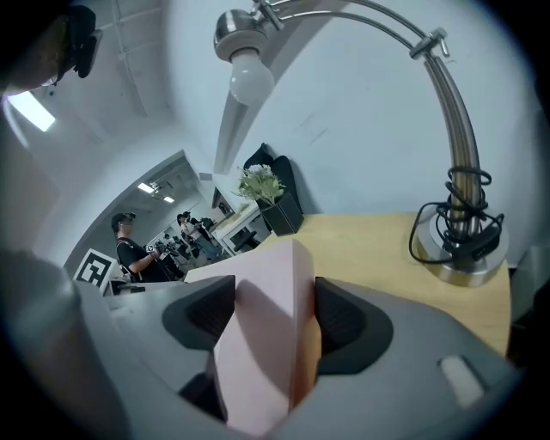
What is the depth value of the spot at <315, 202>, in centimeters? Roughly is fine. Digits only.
92
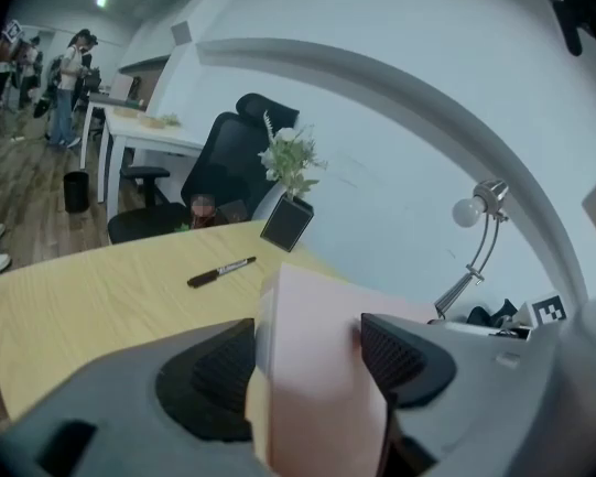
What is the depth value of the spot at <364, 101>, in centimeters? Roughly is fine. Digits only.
63
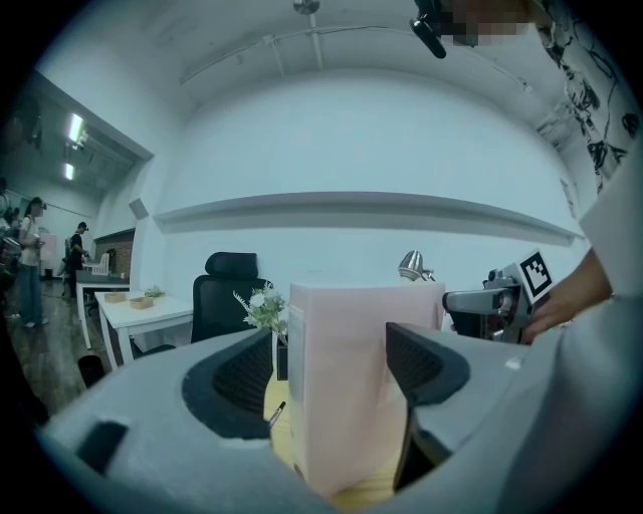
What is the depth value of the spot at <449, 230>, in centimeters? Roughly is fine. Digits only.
81
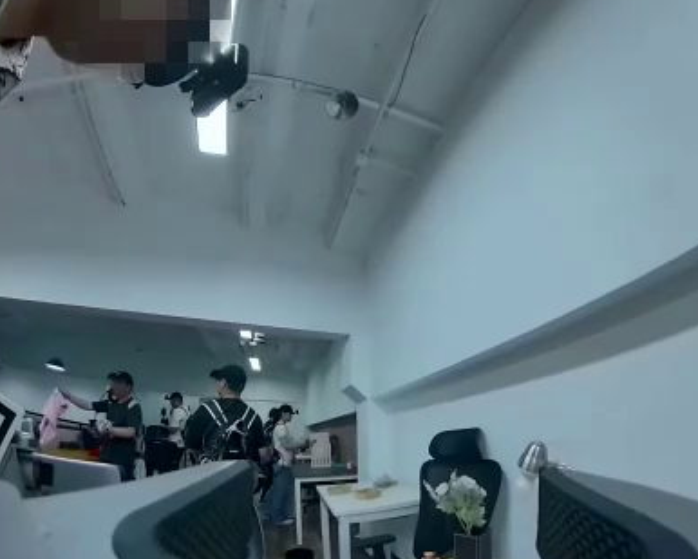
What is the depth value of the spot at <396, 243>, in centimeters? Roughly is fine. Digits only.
230
